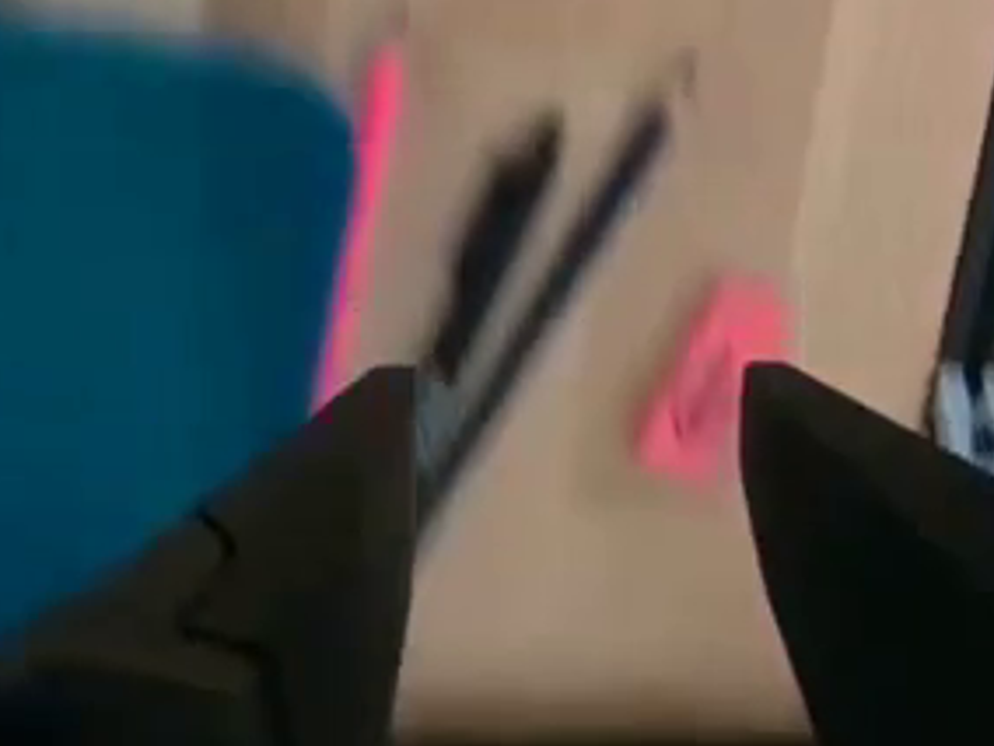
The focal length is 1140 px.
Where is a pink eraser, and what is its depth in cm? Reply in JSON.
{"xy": [740, 334], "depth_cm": 28.2}
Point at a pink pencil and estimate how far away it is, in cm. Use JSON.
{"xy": [383, 75], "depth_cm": 25.2}
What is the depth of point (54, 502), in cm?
26.9
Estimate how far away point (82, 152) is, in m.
0.247
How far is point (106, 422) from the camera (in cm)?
26.5
